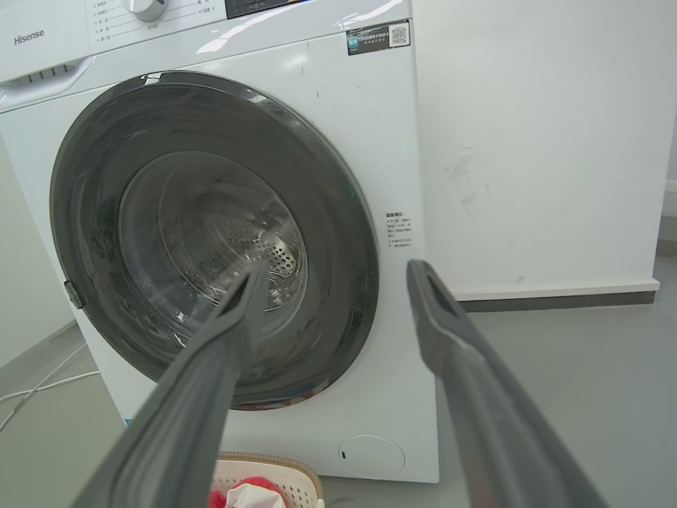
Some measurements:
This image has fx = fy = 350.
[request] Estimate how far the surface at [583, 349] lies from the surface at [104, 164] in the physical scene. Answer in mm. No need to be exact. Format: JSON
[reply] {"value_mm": 1101}
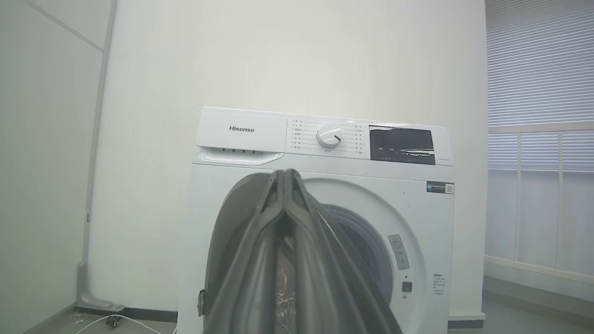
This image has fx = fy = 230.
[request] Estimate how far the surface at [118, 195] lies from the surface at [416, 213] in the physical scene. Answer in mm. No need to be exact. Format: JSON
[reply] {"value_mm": 1212}
